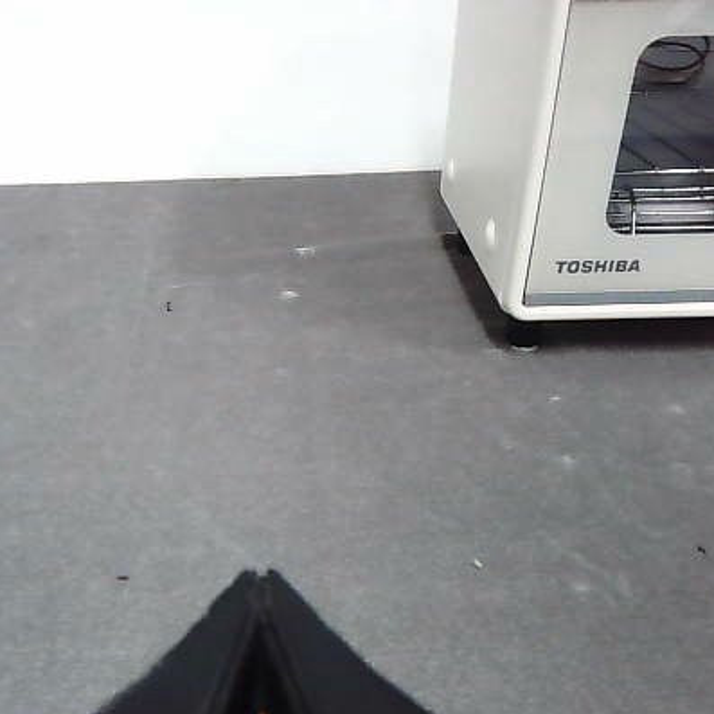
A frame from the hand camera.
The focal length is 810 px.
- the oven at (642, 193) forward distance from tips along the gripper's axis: 30.4 centimeters
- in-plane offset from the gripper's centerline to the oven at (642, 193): right: 18.3 centimeters; up: 4.1 centimeters
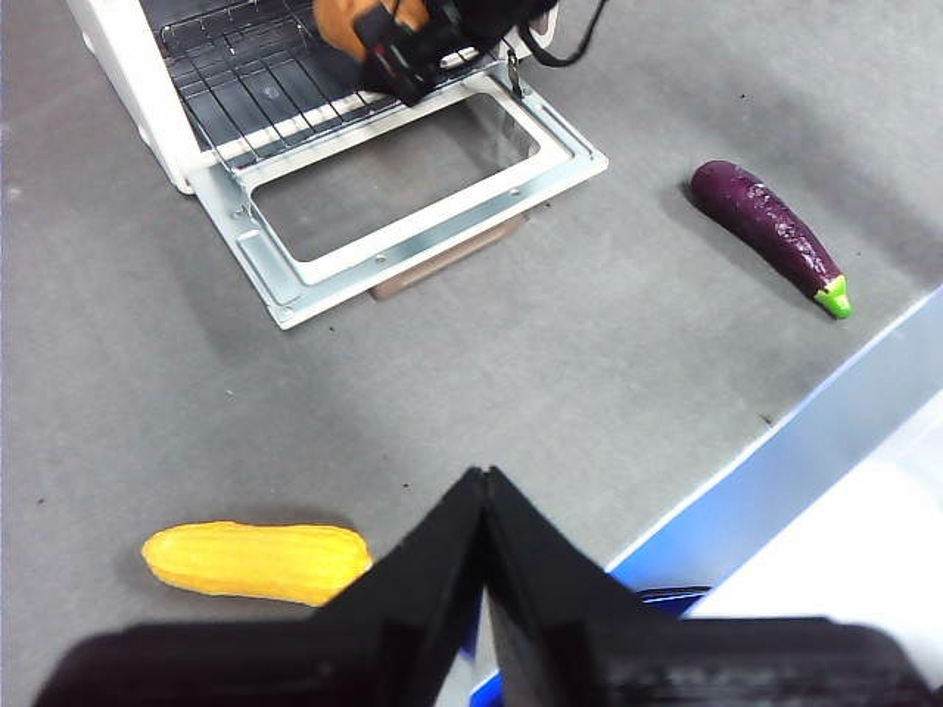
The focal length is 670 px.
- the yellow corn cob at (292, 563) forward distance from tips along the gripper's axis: 21.8 centimeters
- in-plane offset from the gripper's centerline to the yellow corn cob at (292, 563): left: 11.2 centimeters; down: 18.0 centimeters
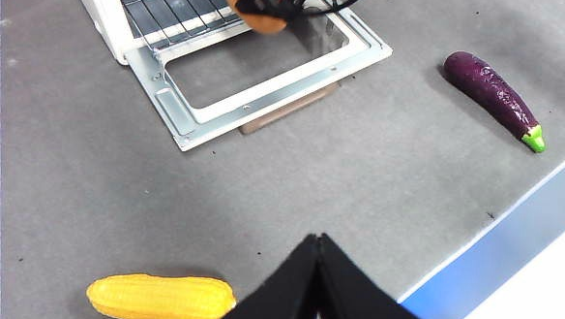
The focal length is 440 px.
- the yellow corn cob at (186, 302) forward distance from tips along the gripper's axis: 22.1 centimeters
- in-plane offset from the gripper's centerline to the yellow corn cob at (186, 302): left: 11.8 centimeters; down: 18.7 centimeters
